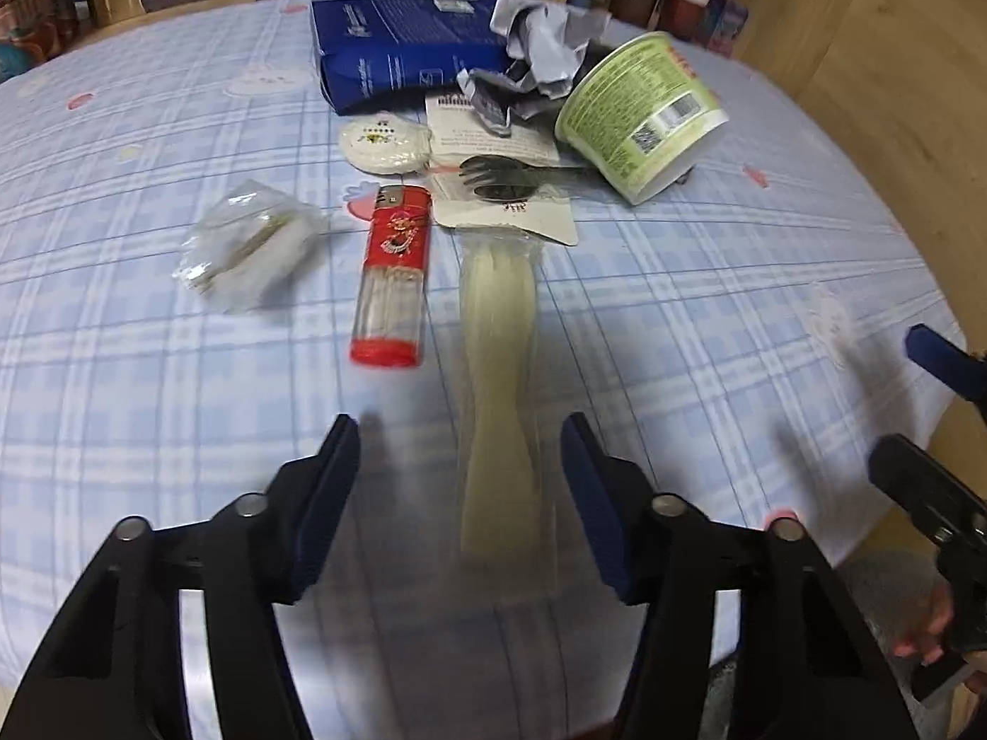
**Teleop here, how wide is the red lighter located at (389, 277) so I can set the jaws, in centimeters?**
2.5 centimeters.

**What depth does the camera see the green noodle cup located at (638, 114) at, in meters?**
0.165 meters.

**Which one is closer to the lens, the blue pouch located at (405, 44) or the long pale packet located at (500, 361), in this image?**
The long pale packet.

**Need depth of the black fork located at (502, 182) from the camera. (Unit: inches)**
7.4 inches.

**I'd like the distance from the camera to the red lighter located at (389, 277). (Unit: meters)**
0.157 meters.

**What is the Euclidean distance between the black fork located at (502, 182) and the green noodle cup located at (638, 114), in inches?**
2.7 inches.

